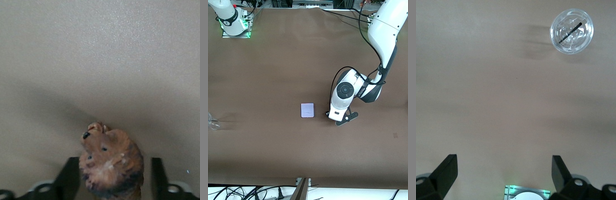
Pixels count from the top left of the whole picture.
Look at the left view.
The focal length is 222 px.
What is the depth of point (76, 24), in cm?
16.6
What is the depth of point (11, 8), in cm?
16.6
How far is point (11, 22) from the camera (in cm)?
16.7
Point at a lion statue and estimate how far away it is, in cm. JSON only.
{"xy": [112, 160], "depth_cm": 11.5}
